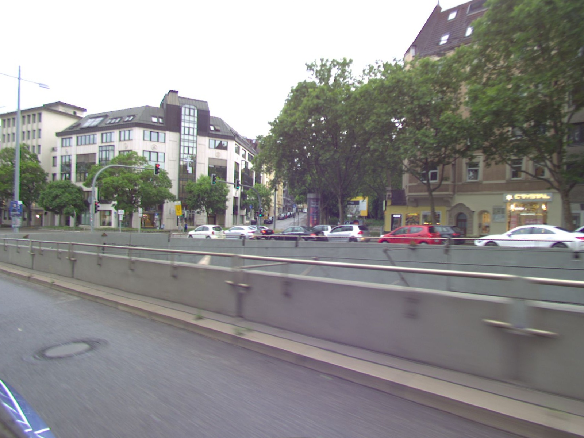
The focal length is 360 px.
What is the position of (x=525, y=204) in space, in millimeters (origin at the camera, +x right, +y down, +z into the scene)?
(21813, -1345, 33497)

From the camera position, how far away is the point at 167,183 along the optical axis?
6000cm

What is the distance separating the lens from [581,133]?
2742 cm

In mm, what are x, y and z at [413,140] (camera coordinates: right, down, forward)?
(8272, -5180, 24502)

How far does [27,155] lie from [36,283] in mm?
78808

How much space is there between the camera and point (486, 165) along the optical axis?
31878 millimetres

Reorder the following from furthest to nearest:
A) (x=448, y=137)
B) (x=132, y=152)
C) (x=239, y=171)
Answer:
(x=239, y=171), (x=132, y=152), (x=448, y=137)

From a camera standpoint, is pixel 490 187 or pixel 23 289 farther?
pixel 490 187

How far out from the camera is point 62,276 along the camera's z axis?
9.85 m

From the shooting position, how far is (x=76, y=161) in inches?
2878

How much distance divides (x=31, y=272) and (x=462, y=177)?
107ft

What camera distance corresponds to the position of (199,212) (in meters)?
70.2

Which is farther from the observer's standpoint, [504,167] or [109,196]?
[109,196]

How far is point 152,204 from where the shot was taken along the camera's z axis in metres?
57.6

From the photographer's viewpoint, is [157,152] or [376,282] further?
[157,152]

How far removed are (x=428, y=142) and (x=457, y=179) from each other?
465 inches

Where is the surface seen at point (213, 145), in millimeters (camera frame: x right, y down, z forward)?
(-15981, -14457, 74634)

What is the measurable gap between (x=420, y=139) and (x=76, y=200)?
62.7m

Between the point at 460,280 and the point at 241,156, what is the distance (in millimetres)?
70436

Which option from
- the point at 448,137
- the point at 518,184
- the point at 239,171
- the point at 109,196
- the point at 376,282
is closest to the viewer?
the point at 376,282

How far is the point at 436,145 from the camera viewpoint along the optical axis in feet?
87.2

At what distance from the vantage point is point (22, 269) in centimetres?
1226

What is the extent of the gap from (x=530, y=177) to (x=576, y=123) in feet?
16.1
